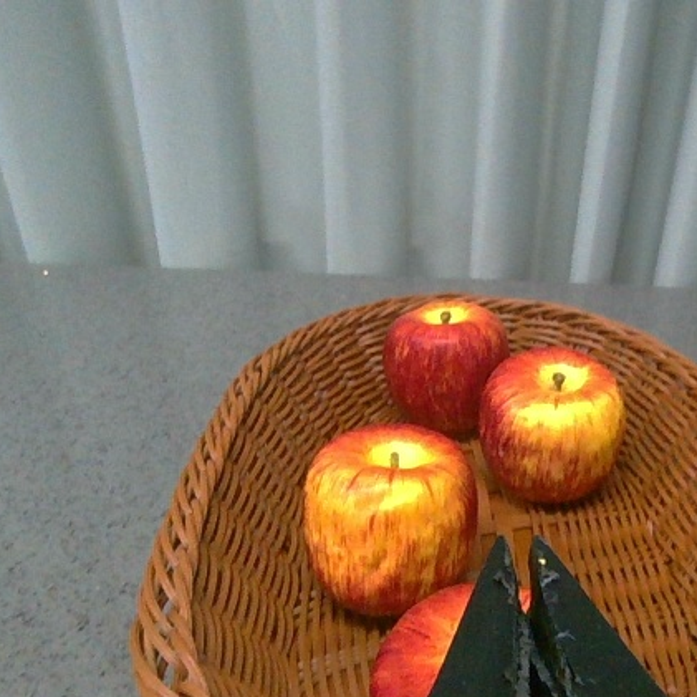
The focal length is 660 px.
If a crop mistakenly cut the round red-streaked apple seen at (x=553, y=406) out of the photo, which half was removed, right or left? -> right
Dragging the round red-streaked apple to the right in the image: toward the centre or away from the centre? -> away from the centre
